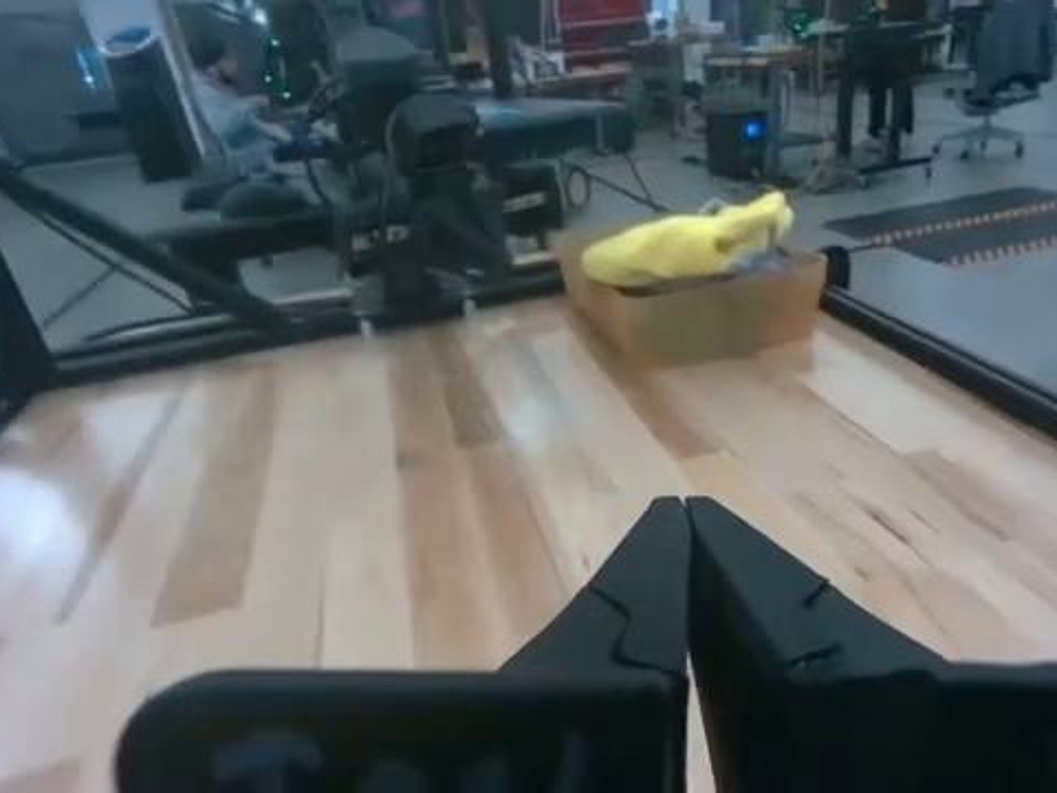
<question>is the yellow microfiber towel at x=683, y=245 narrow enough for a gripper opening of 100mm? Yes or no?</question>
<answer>Yes</answer>
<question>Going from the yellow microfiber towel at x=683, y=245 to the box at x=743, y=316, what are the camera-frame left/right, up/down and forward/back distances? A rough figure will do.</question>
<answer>52mm to the right, 52mm down, 29mm forward</answer>
